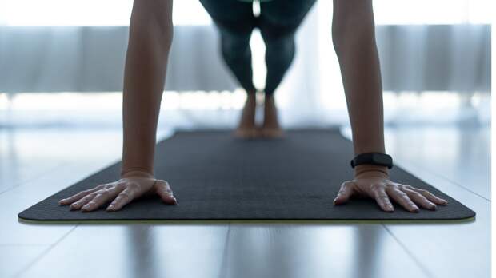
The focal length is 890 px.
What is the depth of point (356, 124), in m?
1.029
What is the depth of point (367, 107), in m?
1.025
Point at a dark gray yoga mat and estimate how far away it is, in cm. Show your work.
Location: (249, 182)
Opposite edges: (22, 214), (466, 208)
Apparent size = sqrt((466 - 22)^2 + (214 - 208)^2) = 444 px
True size: about 60.0 cm
Distance from the camera = focal length * true size / apparent size = 890 * 60.0 / 444 = 120.3 cm
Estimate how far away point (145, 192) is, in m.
1.033
